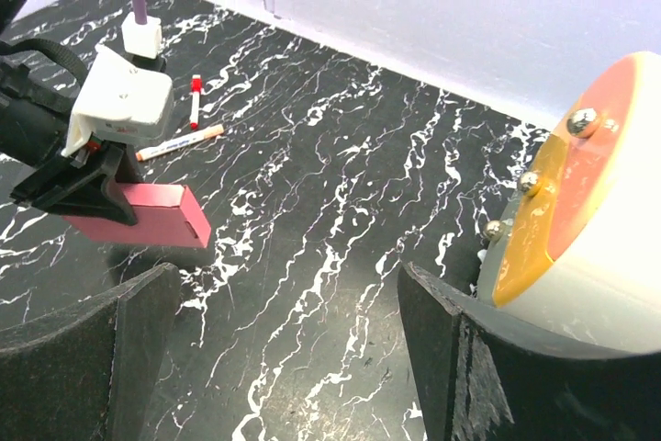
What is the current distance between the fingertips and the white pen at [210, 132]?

0.448 m

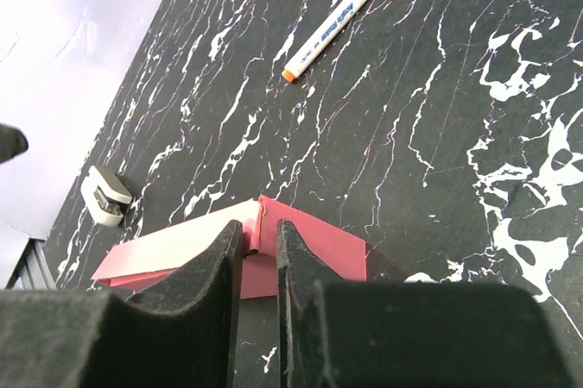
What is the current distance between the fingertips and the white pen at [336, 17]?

0.194 m

